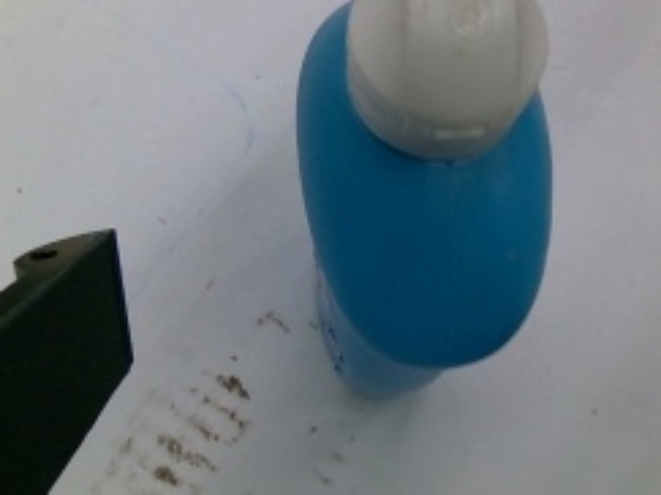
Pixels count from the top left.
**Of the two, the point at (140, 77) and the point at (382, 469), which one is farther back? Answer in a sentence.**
In terms of distance to the camera, between the point at (140, 77) and the point at (382, 469) the larger belongs to the point at (140, 77).

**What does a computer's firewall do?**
It monitors network traffic and blocks connections that aren't allowed.

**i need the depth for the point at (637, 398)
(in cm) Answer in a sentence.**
From the viewpoint of this photo, the point at (637, 398) is 25.8 cm away.

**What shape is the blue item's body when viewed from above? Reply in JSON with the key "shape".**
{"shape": "oval"}

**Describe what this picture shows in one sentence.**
A blue plastic bottle with a white cap stands on a pale surface marked with brown dirt, with a dark gripper part at the left edge.

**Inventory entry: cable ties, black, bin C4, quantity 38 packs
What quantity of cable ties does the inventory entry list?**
38 packs

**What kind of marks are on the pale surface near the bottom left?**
Brown, streaky dirt marks

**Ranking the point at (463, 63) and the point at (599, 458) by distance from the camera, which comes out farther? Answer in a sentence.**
Comparing the point at (463, 63) with the point at (599, 458), the object at greater depth is the point at (599, 458).

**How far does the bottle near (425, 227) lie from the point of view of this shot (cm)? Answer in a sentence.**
The bottle near (425, 227) appears at a camera distance of 10.5 cm.

